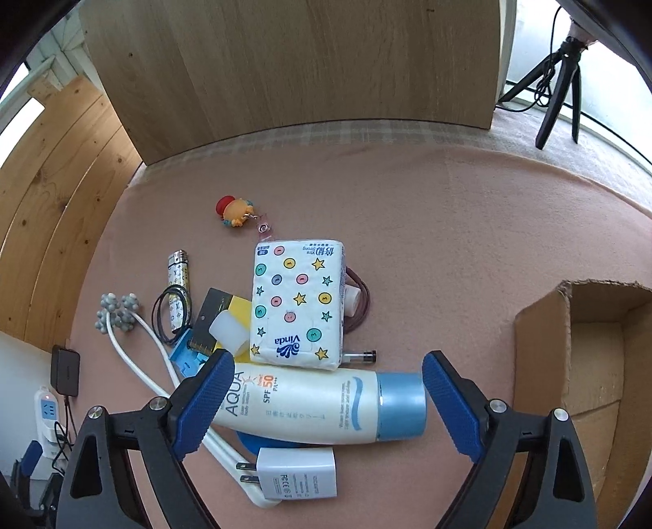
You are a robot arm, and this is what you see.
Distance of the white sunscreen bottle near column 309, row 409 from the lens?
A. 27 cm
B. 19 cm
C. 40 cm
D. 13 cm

D.

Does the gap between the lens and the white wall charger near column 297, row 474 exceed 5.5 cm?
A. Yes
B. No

A.

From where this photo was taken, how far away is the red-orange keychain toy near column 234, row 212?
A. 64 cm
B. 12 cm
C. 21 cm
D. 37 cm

C.

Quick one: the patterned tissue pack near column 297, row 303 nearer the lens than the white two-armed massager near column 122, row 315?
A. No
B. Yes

B.

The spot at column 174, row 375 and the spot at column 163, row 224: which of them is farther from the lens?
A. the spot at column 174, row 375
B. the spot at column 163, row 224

B.

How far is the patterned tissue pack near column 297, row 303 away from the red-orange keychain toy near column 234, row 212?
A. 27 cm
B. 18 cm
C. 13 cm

C.

